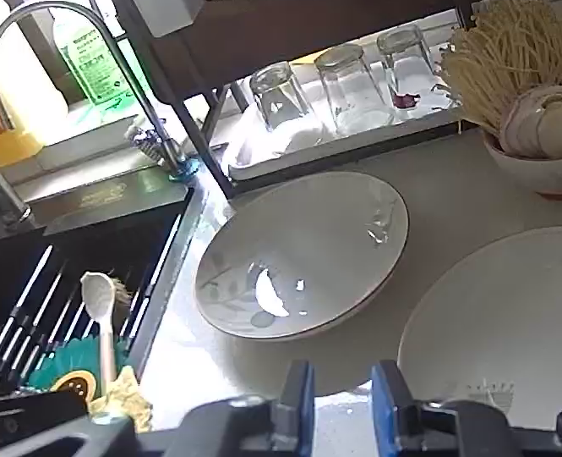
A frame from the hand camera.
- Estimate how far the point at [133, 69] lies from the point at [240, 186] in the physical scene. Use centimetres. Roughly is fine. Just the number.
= 20
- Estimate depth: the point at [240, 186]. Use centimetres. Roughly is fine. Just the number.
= 66
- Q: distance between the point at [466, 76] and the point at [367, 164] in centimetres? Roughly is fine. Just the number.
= 17
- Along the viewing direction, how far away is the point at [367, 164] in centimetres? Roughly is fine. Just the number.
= 61
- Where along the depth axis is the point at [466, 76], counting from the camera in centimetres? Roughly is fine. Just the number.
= 47
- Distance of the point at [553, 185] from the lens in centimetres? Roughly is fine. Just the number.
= 44
